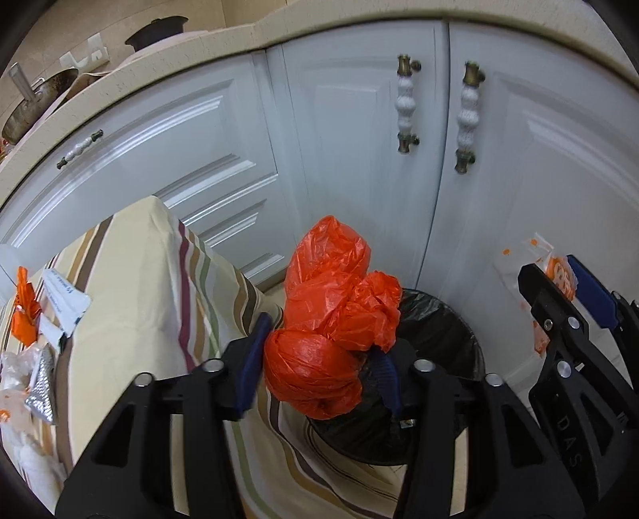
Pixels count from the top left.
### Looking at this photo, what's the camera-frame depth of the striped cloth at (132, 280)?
That's 15.4 centimetres.

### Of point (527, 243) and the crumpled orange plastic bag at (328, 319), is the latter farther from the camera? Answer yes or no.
no

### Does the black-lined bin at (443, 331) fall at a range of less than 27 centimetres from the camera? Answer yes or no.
no

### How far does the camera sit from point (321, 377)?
Estimated at 8.5 centimetres.

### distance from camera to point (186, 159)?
About 43.2 centimetres from the camera.

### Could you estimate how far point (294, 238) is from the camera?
Point (294, 238) sits about 75.9 centimetres away.

